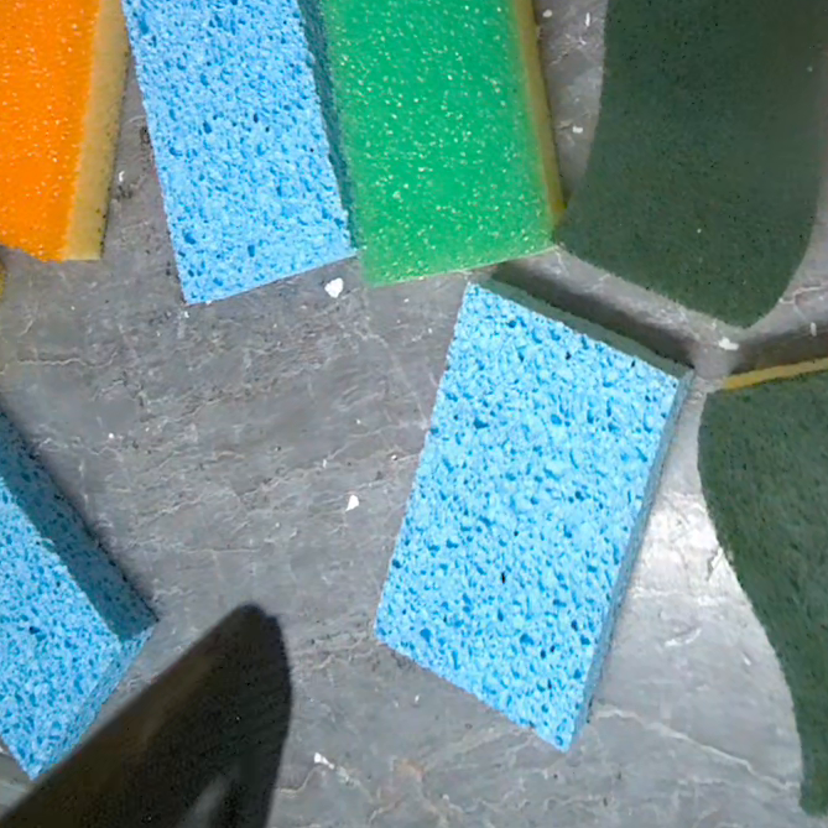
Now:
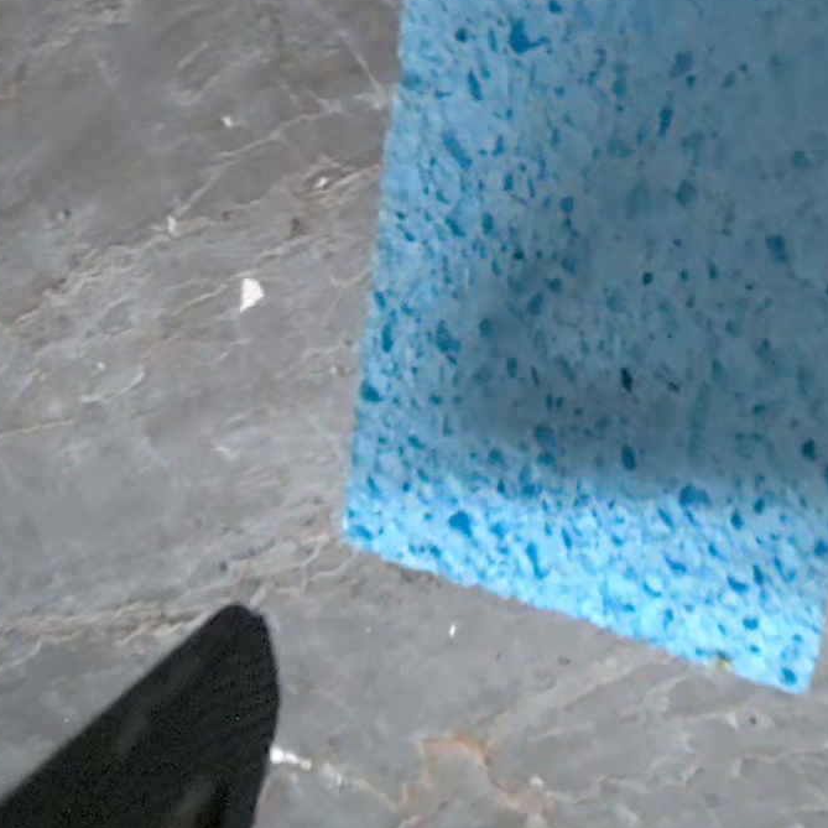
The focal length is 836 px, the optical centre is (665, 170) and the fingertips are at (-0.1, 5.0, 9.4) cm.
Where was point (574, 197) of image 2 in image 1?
[491, 493]
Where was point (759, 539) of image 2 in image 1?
[551, 665]
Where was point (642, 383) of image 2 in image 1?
[509, 582]
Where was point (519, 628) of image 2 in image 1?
[449, 702]
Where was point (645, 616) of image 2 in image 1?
[500, 697]
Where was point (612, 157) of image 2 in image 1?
[507, 479]
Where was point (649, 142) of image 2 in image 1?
[521, 476]
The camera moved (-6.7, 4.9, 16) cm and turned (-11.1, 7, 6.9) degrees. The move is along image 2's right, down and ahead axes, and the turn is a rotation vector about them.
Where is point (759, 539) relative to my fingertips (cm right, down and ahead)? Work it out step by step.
Match in image 1: (551, 665)
Lens distortion: small
With the camera's turn undone = (551, 665) rotated by (11.1, -7, -6.9) degrees = (507, 489)
Shift in x = 507 - 759 = -252 px
Pixels from centre = 507 - 665 = -158 px
Depth = (focal length * move right - pixels from centre * move ahead) / shift = (836 * (-6.7) - (-158) * 16) / (-252) = (-5601.2 - (-2528)) / (-252) = -3073.2 / (-252) = 12.2 cm
Right of the camera ~ 1.4 cm
Down from the camera ~ 5.0 cm
From the fingertips = (right, down, depth) - fingertips = (1.4, 5.0, 12.2) - (-0.1, 5.0, 9.4) = (1.5, 0.0, 2.8) cm
Would the fingertips close on that exact spot? no
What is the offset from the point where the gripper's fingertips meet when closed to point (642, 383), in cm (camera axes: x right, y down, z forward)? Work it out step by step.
Match in image 1: (509, 582)
Lens distortion: small
With the camera's turn undone = (509, 582) rotated by (11.1, -7, -6.9) degrees = (456, 425)
Shift in x = 456 - 642 = -186 px
Pixels from centre = 456 - 665 = -209 px
Depth = (focal length * move right - pixels from centre * move ahead) / shift = (836 * (-6.7) - (-209) * 16) / (-186) = (-5601.2 - (-3344)) / (-186) = -2257.2 / (-186) = 12.1 cm
Right of the camera ~ -0.3 cm
Down from the camera ~ 2.9 cm
From the fingertips = (right, down, depth) - fingertips = (-0.3, 2.9, 12.1) - (-0.1, 5.0, 9.4) = (-0.2, -2.1, 2.7) cm
Would the fingertips close on that exact spot? no
